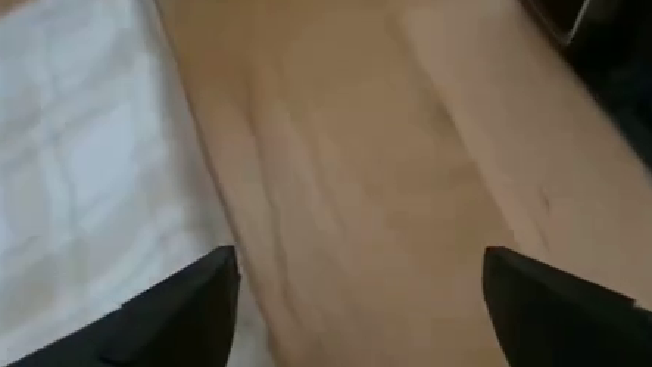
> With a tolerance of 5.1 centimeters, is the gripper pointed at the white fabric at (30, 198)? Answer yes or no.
No.
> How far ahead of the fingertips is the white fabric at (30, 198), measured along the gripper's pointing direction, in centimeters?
About 7.8 centimeters.
